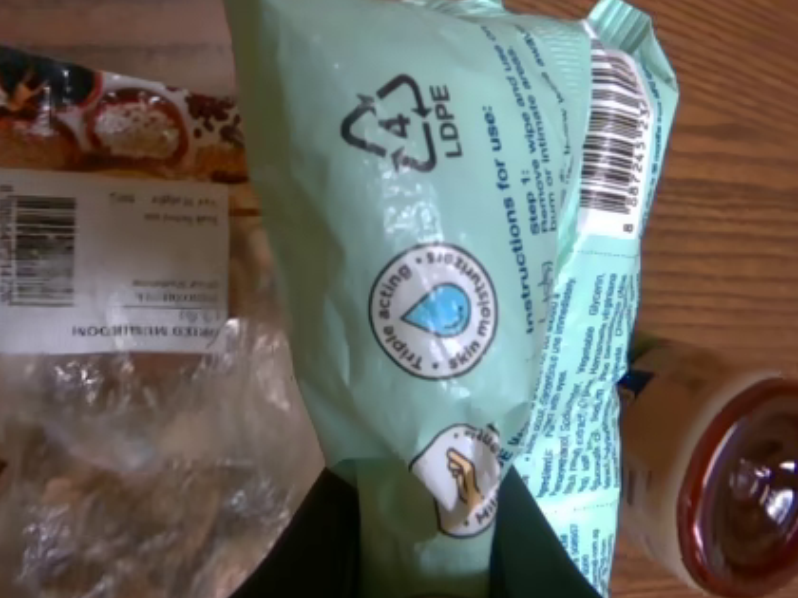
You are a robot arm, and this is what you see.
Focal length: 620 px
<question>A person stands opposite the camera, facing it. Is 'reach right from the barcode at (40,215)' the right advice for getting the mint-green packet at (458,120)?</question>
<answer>No.</answer>
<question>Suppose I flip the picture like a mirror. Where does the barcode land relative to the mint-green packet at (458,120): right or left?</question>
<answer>Right.</answer>
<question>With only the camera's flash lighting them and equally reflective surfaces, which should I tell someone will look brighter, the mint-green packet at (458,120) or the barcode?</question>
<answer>The mint-green packet.</answer>
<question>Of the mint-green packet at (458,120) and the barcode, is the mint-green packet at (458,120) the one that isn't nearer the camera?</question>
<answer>No.</answer>
